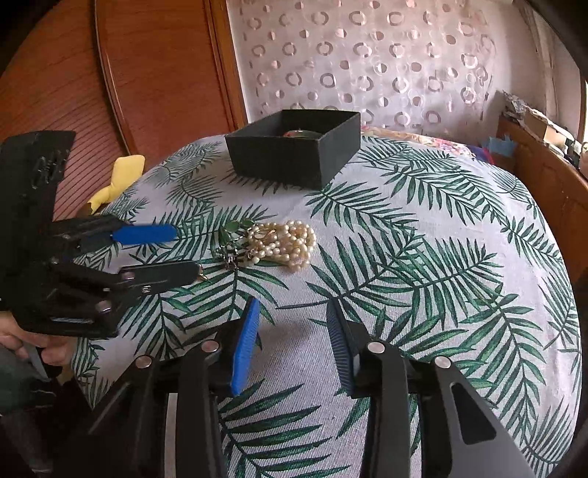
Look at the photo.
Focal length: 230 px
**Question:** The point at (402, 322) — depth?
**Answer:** About 12.0 cm.

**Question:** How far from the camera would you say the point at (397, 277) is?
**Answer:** It's roughly 14.3 cm from the lens.

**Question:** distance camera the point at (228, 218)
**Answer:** It's about 21.5 cm away.

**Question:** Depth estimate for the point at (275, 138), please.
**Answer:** Roughly 20.6 cm from the viewpoint.

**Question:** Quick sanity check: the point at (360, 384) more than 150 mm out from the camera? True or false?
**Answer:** False

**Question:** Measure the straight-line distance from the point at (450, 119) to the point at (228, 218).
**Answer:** Around 211.8 cm, point to point.

